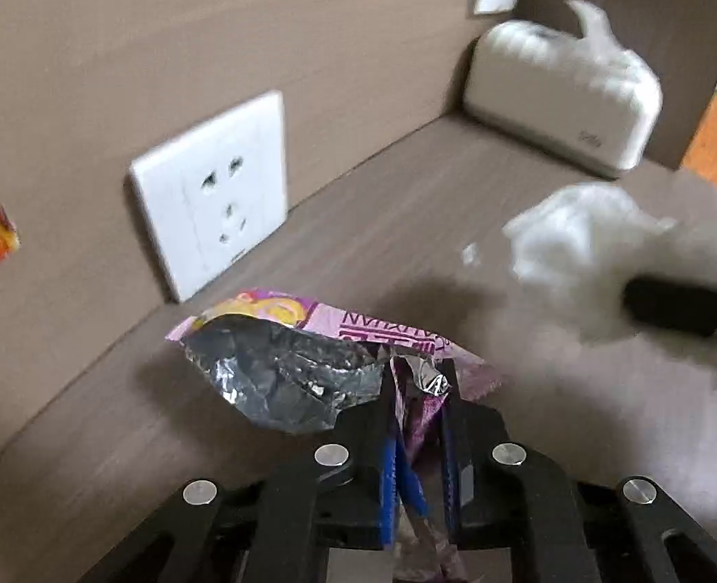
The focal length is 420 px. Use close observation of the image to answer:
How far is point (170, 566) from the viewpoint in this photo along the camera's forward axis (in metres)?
0.054

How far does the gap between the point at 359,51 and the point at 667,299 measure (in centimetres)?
21.7

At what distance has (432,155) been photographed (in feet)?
1.045

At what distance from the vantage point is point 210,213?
199 millimetres

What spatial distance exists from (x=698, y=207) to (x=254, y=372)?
1.362ft

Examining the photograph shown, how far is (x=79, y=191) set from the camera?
0.465 ft

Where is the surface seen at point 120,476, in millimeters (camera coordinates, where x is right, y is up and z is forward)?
(-109, -83, 155)

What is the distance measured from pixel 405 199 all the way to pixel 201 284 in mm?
144

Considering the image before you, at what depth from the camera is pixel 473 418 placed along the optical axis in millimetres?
95

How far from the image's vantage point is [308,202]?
273 millimetres

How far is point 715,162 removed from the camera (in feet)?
3.040

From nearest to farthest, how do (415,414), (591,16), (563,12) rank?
(415,414) < (591,16) < (563,12)

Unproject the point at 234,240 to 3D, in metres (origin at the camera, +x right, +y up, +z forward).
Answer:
(-0.068, 0.027, 0.224)

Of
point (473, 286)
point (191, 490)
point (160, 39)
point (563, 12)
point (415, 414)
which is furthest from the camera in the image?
point (563, 12)

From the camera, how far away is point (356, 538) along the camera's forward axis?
7.0 centimetres

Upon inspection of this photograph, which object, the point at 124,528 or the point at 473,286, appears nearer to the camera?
the point at 124,528

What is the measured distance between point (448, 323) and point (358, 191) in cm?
11.7

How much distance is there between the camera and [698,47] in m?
0.254

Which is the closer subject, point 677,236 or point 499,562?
point 677,236

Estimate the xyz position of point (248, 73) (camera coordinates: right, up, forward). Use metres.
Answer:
(-0.056, 0.103, 0.180)

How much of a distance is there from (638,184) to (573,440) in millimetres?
275

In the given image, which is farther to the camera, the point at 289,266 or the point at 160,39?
the point at 289,266

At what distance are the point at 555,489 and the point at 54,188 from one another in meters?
0.184
